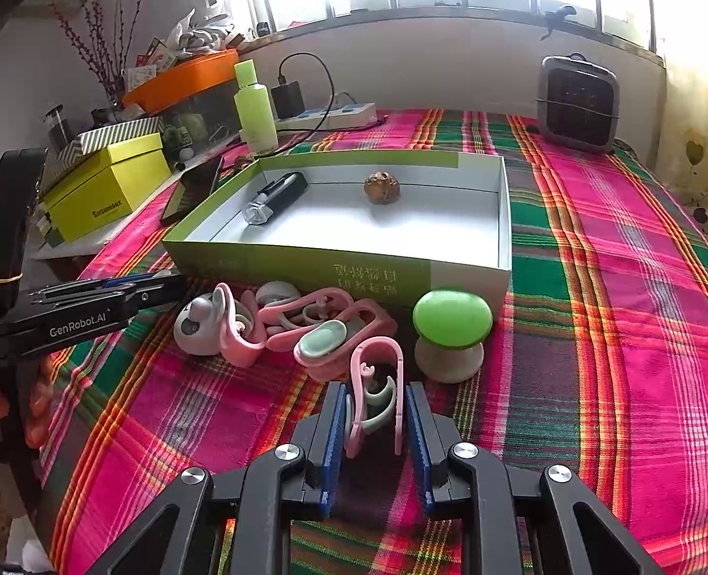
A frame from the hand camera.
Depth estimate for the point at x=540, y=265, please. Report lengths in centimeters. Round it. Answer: around 18 centimeters
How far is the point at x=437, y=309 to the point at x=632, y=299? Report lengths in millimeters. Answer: around 143 millimeters
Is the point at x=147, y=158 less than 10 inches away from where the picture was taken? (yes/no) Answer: no
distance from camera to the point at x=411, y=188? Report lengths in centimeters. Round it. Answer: around 26 centimeters
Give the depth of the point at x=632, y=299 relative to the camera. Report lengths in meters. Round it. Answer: around 0.14 meters
